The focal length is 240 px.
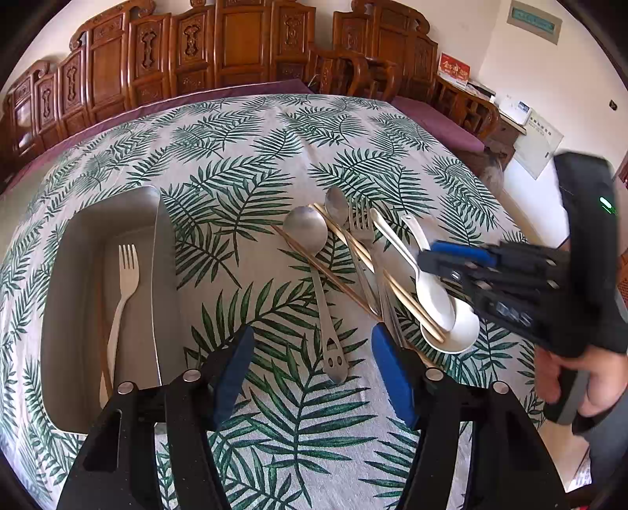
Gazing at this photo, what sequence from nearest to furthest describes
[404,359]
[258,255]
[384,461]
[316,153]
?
[404,359]
[384,461]
[258,255]
[316,153]

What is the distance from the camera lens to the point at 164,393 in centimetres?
6.6

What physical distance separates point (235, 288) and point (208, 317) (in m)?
0.034

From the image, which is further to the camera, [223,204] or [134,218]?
[223,204]

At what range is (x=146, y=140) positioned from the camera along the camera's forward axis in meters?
0.328

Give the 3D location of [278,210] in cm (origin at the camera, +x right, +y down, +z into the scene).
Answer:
(-3.8, -6.1, 25.4)

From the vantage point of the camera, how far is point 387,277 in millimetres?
219

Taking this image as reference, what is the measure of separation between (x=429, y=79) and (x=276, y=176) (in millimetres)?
1507

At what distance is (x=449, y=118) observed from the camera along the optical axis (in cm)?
103.7

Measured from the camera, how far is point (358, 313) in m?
0.200

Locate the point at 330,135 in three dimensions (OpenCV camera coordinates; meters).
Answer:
(0.029, -0.231, 0.378)

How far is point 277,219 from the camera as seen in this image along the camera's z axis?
0.247 metres

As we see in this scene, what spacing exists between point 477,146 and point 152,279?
126.4 cm

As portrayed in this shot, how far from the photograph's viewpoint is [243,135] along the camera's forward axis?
34.3cm

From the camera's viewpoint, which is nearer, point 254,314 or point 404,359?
point 404,359

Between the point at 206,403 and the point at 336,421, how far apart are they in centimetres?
11.9

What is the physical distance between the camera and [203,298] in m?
0.188

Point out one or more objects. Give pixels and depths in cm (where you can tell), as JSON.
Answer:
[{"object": "steel spoon", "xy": [314, 251], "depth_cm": 22.7}, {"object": "metal fork", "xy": [363, 232], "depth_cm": 25.2}, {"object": "white fork", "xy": [126, 283], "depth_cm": 17.4}, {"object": "bin", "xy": [79, 243]}]
